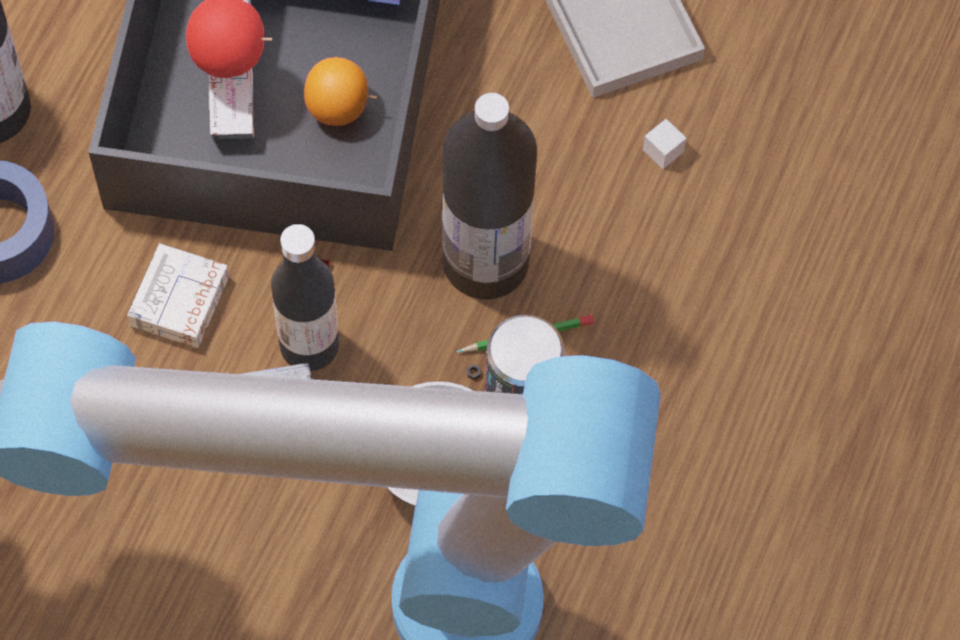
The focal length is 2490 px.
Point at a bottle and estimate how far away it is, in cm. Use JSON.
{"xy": [304, 302], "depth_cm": 234.0}
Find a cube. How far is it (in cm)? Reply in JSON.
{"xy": [664, 144], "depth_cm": 255.4}
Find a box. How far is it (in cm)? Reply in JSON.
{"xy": [178, 295], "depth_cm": 247.7}
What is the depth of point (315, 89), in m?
2.537
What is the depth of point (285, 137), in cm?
258.2
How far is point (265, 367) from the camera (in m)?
2.475
